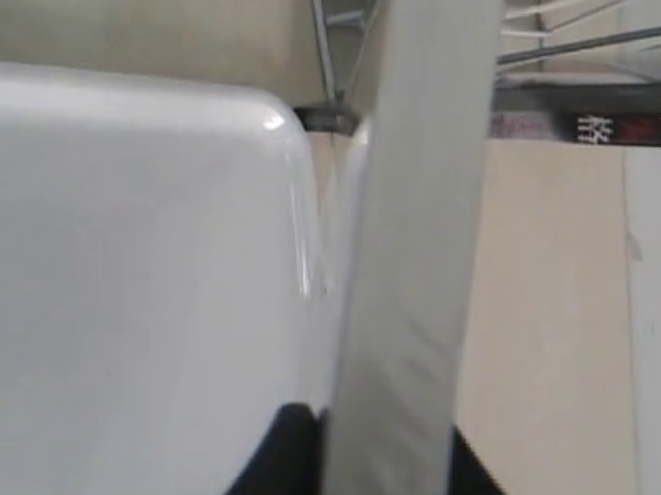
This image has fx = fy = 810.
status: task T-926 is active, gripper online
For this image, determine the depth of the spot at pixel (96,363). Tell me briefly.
It's about 30.2cm away.
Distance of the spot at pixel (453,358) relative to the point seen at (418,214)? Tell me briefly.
Close to 1.5cm.
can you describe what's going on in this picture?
a big white container with rounded corners fills the left side, and a blurry pale strip runs up the middle close to the camera. behind them is a beige surface, with metal wires and a dark bar near the top. dark gripper parts show at the bottom edge.
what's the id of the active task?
it's T-926
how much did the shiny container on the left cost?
i can't tell what it cost from a photo.
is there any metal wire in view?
yes, there are some metal wires near the top of the photo.
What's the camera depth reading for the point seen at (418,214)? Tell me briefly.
Estimated at 8.0cm.
